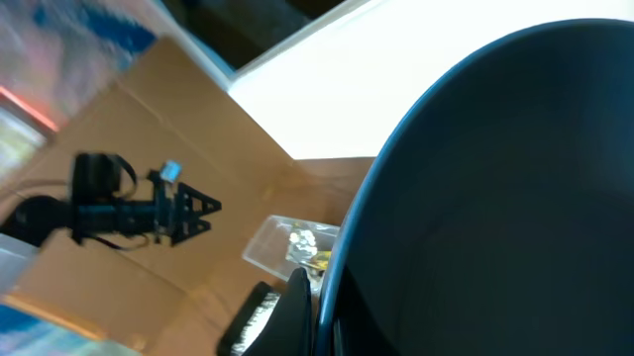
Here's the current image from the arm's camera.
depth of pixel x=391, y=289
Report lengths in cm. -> about 11.0 cm
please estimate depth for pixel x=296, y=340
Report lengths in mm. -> about 57 mm
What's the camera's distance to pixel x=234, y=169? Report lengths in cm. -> about 114.1 cm
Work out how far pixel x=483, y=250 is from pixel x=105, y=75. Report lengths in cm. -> about 109.8 cm
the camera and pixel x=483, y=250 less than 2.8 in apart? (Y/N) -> N
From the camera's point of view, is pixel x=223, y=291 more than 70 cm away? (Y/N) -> Y
